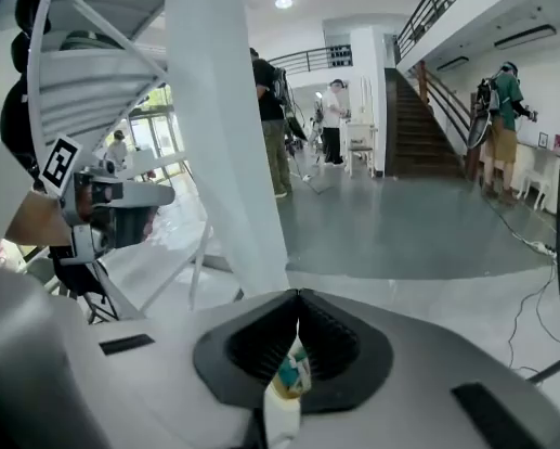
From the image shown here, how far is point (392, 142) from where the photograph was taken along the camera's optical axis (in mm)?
1796

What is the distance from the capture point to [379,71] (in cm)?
129.4

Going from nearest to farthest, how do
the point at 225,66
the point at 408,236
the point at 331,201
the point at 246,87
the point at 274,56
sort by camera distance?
the point at 225,66, the point at 246,87, the point at 408,236, the point at 331,201, the point at 274,56

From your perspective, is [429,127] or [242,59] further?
[429,127]

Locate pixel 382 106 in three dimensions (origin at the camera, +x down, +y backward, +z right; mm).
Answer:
(-1553, -1558, 1346)

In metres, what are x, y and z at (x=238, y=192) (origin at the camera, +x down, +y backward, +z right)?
(-0.112, -0.568, -0.148)

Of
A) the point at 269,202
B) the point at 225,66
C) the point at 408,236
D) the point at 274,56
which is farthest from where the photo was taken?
the point at 274,56

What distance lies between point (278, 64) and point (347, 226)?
640.6 cm

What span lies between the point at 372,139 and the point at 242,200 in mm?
2419

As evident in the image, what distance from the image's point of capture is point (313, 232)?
1236mm

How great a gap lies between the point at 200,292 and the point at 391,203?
183.2cm

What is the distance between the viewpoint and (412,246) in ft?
2.892

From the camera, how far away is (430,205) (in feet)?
3.975

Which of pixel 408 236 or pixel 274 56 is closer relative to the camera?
pixel 408 236

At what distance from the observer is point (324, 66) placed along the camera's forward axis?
390.1 cm

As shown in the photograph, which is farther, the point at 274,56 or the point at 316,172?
the point at 274,56

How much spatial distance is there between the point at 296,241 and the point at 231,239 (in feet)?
1.851

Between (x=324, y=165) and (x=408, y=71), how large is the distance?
14.328 feet

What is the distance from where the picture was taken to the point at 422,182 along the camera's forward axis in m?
1.681

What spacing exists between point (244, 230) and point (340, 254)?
0.639 m

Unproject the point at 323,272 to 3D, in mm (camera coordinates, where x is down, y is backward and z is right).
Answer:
(279, -896, 242)

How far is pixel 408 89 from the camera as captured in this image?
2.719 meters

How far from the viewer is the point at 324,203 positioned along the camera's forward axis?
5.352 ft
